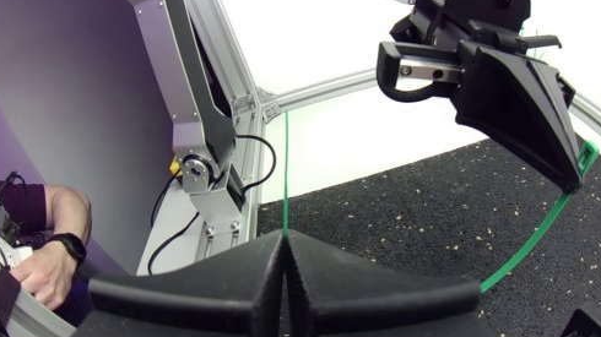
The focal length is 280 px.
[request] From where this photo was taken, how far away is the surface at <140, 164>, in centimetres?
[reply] 155.4
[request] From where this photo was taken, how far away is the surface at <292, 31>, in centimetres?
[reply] 63.5
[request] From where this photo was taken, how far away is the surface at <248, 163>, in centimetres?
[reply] 49.7
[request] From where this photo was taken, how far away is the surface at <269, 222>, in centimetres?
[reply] 39.7
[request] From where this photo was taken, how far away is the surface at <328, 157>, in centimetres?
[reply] 50.2
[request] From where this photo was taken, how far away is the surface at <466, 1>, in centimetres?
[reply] 12.8
